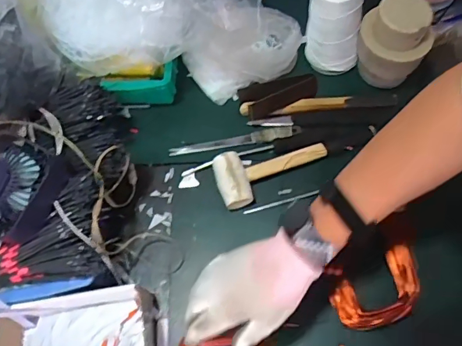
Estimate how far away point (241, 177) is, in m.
0.665
